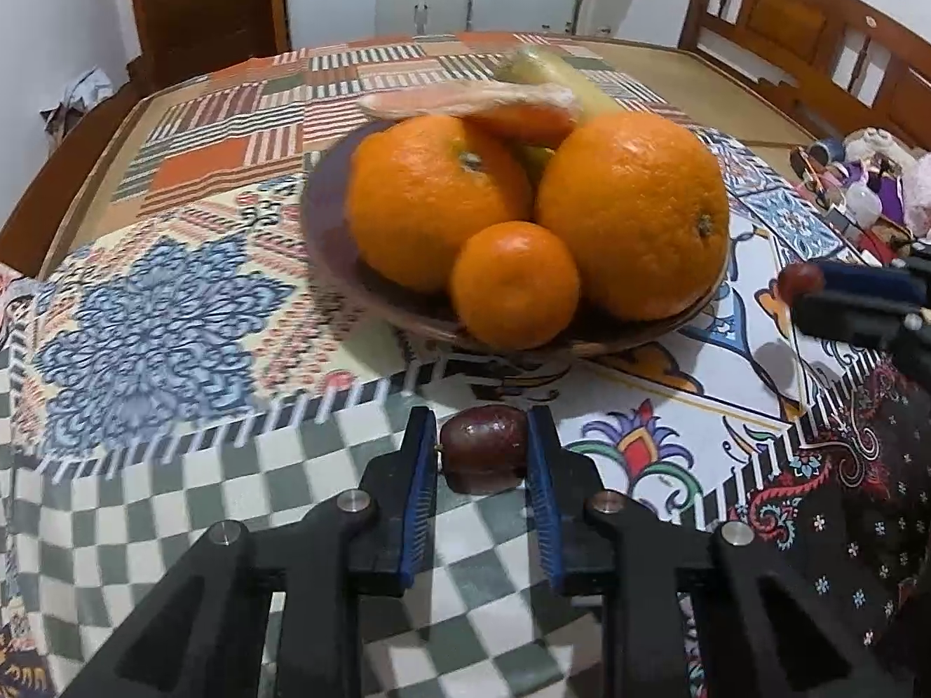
Before I pick it up, is the small mandarin at (514, 283) wider than 1.6 centimeters?
(1) Yes (2) No
1
Is it the dark plate at (336, 251) or the dark red jujube at (482, 436) that's farther from the camera?
(1) the dark plate (2) the dark red jujube
1
Tell me which of the patterned cloth at (153, 336) and the small mandarin at (514, 283) is more distant from the lens.
(1) the patterned cloth (2) the small mandarin
1
